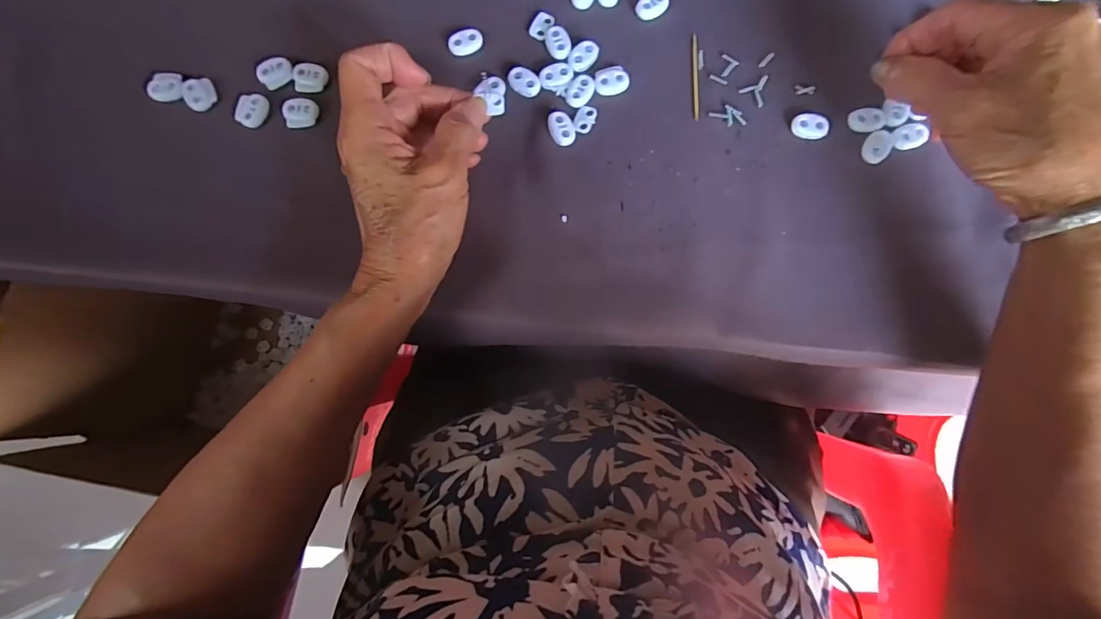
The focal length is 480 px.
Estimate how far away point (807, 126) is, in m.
0.304
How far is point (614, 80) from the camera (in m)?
0.312
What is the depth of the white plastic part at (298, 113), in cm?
31.4
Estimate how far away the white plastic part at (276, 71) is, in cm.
31.7
